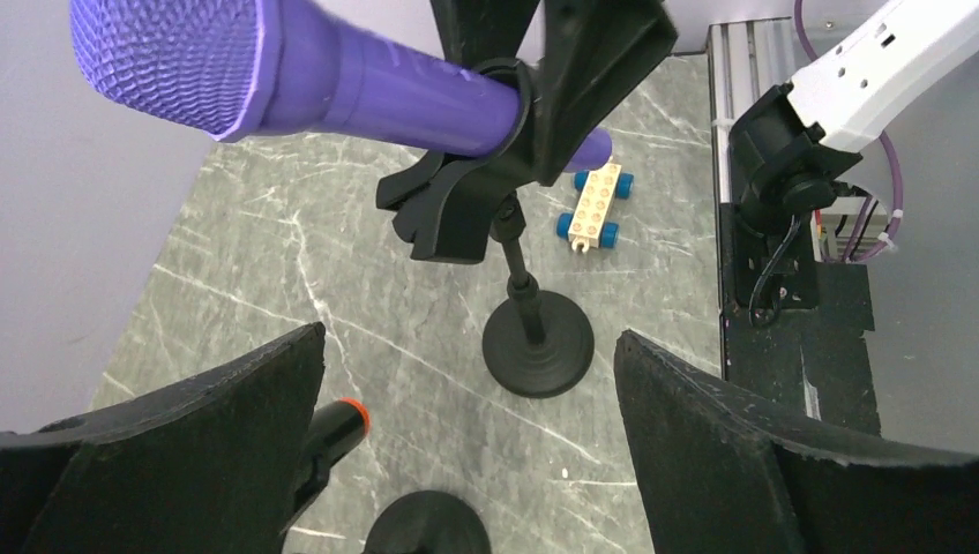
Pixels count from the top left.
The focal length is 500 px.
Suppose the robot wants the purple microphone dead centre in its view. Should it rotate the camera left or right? left
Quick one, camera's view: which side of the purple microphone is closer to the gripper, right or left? right
